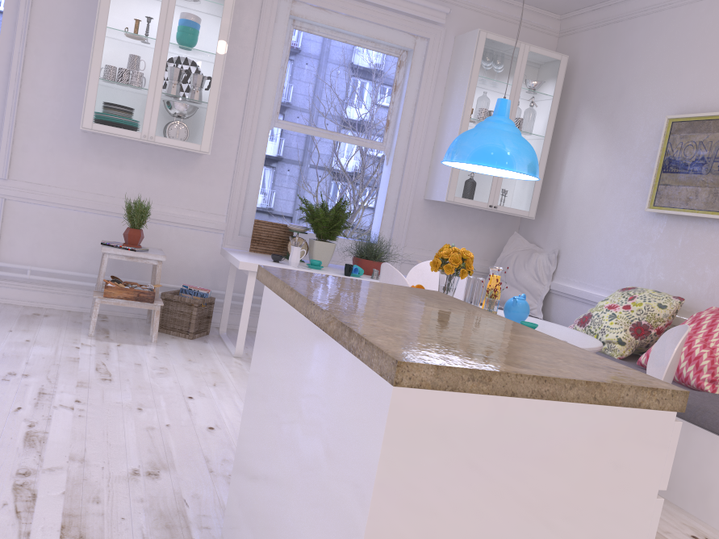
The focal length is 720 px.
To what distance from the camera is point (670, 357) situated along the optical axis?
2902mm

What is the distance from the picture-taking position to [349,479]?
4.37ft

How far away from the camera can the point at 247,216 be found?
5416 millimetres

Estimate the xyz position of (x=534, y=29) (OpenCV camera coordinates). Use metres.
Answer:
(1.45, -1.99, 5.95)

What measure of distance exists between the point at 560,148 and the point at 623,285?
1.42m

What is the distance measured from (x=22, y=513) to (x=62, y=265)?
3.14 metres

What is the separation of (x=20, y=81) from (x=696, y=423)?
4.47 meters

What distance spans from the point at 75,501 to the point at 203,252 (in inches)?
125

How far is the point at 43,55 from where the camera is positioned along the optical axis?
15.7 feet

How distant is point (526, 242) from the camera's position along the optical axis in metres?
5.93

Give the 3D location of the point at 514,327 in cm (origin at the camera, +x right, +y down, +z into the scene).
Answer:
(42, 16, 191)

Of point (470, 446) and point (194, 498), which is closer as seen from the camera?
point (470, 446)

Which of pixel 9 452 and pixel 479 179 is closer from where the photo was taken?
pixel 9 452

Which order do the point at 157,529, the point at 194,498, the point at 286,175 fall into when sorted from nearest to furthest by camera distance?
the point at 157,529 < the point at 194,498 < the point at 286,175

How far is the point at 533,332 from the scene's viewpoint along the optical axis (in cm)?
189

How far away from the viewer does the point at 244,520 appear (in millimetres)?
2011

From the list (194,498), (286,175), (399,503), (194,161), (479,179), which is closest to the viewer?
(399,503)

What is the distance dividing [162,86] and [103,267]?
123cm

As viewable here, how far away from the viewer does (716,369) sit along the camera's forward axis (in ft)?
11.7

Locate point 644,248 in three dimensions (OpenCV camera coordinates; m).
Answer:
(1.90, -0.14, 4.75)

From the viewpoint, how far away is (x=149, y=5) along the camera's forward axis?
180 inches

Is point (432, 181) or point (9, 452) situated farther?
point (432, 181)

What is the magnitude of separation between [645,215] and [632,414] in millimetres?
3715
